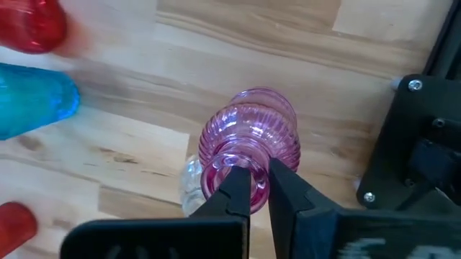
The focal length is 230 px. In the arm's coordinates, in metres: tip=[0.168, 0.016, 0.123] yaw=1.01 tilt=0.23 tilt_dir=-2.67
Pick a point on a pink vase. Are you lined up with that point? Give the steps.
Pink vase: pixel (250, 146)
Spot straight below the gripper: (258, 170)
Gap right in the image ≈ -0.004 m
Gap up in the image ≈ 0.010 m
Image right, in the arm's axes = (cos(yaw), sin(yaw)) = (cos(1.01), sin(1.01)) = (0.532, 0.847)
Image up, in the arm's axes = (-sin(yaw), cos(yaw)) = (-0.847, 0.532)
Move = gap right × image right + gap up × image up = -0.004 × (0.532, 0.847) + 0.010 × (-0.847, 0.532) = (-0.011, 0.002) m
New position = tip + move = (0.168, 0.016) + (-0.011, 0.002) = (0.157, 0.018) m
Distance to move = √((-0.011)² + 0.002²) = 0.011 m
Lined up (within 0.02 m)? 0.011 < 0.02, so yes
